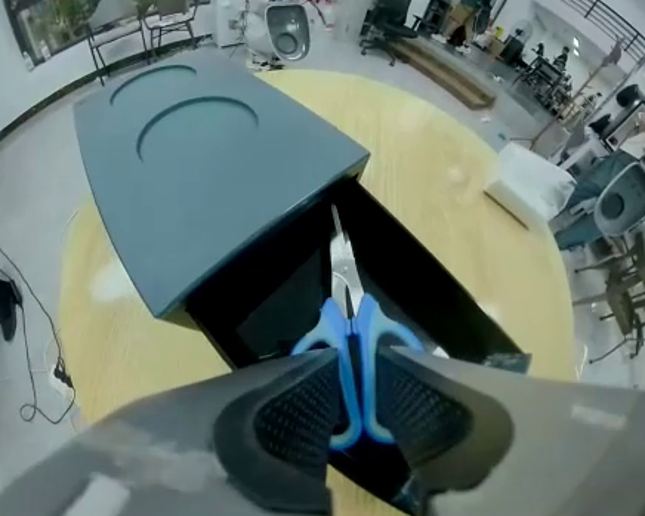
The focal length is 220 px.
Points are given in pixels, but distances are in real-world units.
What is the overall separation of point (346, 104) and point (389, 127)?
74 millimetres

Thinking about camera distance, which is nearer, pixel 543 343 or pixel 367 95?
pixel 543 343

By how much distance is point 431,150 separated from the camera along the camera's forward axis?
0.263 metres

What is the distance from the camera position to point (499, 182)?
21.7 cm

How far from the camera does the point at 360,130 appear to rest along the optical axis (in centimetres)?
25.8

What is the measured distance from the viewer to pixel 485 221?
8.92 inches

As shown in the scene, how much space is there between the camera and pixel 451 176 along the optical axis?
247 mm

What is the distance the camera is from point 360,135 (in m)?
0.254

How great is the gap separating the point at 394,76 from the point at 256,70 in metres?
1.433

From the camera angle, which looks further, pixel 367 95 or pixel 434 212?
pixel 367 95

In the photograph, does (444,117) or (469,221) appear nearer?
(469,221)

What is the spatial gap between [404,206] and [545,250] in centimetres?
22.9

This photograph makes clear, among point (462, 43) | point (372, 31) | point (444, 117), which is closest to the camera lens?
point (444, 117)

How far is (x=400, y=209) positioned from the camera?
0.710 feet

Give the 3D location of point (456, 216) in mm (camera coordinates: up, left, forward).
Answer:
(45, -151, 222)

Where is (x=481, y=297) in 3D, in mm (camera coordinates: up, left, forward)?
(-43, -155, 188)

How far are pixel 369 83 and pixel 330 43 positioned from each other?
2798 millimetres

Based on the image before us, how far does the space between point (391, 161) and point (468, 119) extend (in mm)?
2465

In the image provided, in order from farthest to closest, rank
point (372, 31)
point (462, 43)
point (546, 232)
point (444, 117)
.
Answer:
point (462, 43), point (372, 31), point (444, 117), point (546, 232)

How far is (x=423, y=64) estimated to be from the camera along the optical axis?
1983mm

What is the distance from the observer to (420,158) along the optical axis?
0.825 ft

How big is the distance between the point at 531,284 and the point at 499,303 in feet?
0.235

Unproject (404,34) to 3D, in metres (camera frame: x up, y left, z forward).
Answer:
(2.462, -0.838, 1.658)
